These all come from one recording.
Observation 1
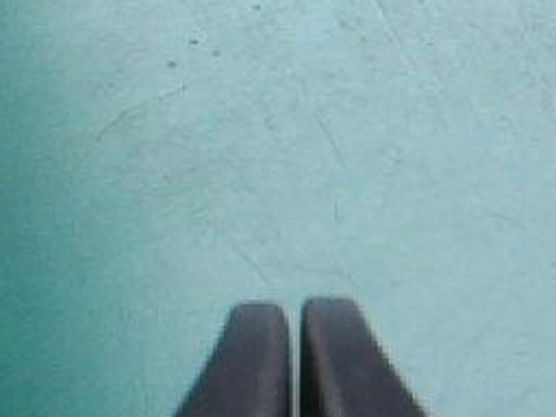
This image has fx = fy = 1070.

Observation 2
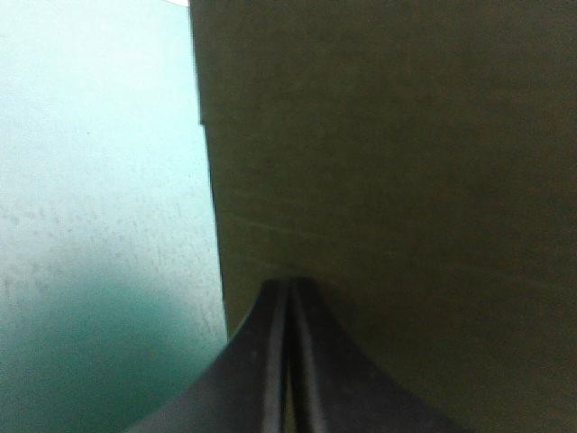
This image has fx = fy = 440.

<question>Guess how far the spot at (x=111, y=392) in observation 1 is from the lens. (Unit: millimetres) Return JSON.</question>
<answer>{"result_mm": 321}</answer>
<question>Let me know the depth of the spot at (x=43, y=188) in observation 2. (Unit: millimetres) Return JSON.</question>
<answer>{"result_mm": 348}</answer>
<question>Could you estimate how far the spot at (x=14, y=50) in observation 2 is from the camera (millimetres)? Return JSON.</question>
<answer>{"result_mm": 387}</answer>
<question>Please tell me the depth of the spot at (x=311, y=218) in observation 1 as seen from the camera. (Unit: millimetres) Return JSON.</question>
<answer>{"result_mm": 352}</answer>
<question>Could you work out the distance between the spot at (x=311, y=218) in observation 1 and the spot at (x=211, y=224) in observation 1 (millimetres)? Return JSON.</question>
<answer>{"result_mm": 33}</answer>
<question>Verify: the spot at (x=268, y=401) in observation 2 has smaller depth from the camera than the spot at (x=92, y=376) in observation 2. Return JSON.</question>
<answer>{"result": true}</answer>
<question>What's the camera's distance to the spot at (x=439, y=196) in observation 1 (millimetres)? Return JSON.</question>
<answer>{"result_mm": 355}</answer>
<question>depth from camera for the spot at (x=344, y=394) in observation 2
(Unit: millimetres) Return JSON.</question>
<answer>{"result_mm": 67}</answer>
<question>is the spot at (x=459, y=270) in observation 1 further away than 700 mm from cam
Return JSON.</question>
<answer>{"result": false}</answer>
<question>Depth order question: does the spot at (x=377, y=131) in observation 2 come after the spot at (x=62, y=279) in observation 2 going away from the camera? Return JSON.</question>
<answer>{"result": false}</answer>
